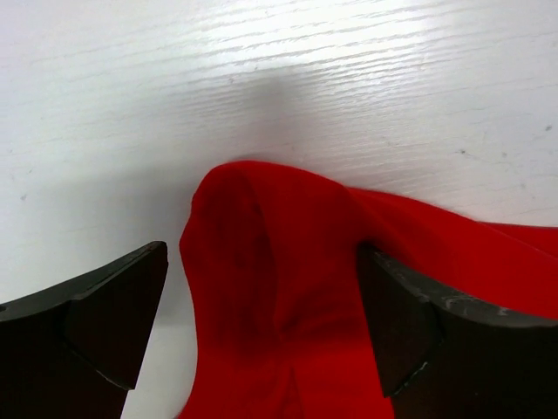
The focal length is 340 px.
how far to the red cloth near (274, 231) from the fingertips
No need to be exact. roughly 1 cm
